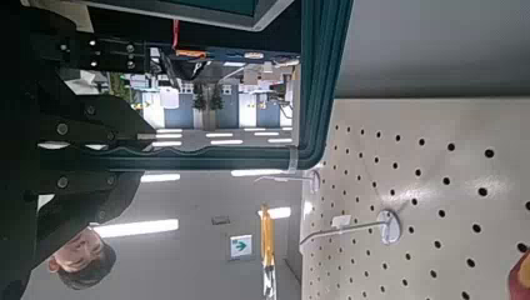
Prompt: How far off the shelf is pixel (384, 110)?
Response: Roughly 3.2 centimetres.

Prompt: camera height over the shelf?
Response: Roughly 23.7 centimetres.

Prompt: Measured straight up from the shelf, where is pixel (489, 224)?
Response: Roughly 3.5 centimetres.

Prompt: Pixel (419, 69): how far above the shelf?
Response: Roughly 0.0 centimetres.

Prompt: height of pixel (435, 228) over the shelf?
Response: Roughly 3.7 centimetres.

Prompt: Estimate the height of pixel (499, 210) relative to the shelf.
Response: Roughly 3.4 centimetres.

